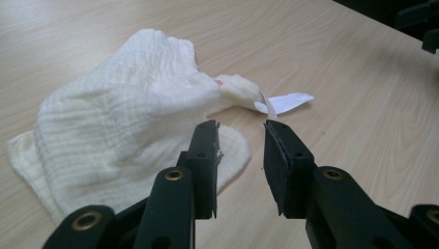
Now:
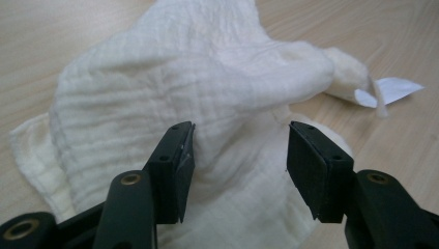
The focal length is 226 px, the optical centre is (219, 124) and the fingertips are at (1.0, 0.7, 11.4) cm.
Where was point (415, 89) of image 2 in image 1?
[308, 99]
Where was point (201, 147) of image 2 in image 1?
[129, 141]
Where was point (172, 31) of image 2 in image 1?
[118, 72]
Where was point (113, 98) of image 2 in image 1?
[75, 114]
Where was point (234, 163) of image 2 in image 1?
[157, 152]
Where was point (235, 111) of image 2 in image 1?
[150, 116]
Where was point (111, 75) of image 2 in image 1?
[74, 101]
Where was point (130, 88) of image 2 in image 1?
[87, 108]
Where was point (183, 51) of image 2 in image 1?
[122, 84]
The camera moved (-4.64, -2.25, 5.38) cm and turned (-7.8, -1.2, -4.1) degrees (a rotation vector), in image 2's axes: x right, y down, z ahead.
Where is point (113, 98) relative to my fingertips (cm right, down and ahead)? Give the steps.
Match in image 1: (75, 114)
Lens distortion: small
With the camera's turn undone = (75, 114) rotated by (7.8, 1.2, 4.1) degrees = (81, 73)
Shift in x = 81 - 113 = -32 px
Pixels from centre = 81 - 219 = -138 px
Depth = (focal length × move right - pixels from centre × move ahead) / shift = (226 × (-4.64) - (-138) × 5.38) / (-32) = (-1048.64 - (-742.44)) / (-32) = -306.2 / (-32) = 9.6 cm
Right of the camera = (x - centre x) × depth / focal length = (113 - 219) × 9.6 / 226 = -4.5 cm
Down from the camera = (y - centre y) × depth / focal length = (98 - 124) × 9.6 / 226 = -1.1 cm
From the fingertips = (right, down, depth) - fingertips = (-4.5, -1.1, 9.6) - (1.0, 0.7, 11.4) = (-5.5, -1.8, -1.8) cm
Between the fingers? no
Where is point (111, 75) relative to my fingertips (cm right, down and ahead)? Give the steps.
Match in image 1: (74, 101)
Lens distortion: small
With the camera's turn undone = (74, 101) rotated by (7.8, 1.2, 4.1) degrees = (80, 59)
Shift in x = 80 - 111 = -31 px
Pixels from centre = 80 - 219 = -139 px
Depth = (focal length × move right - pixels from centre × move ahead) / shift = (226 × (-4.64) - (-139) × 5.38) / (-31) = (-1048.64 - (-747.82)) / (-31) = -300.82 / (-31) = 9.7 cm
Right of the camera = (x - centre x) × depth / focal length = (111 - 219) × 9.7 / 226 = -4.6 cm
Down from the camera = (y - centre y) × depth / focal length = (75 - 124) × 9.7 / 226 = -2.1 cm
From the fingertips = (right, down, depth) - fingertips = (-4.6, -2.1, 9.7) - (1.0, 0.7, 11.4) = (-5.6, -2.8, -1.7) cm
Between the fingers? no
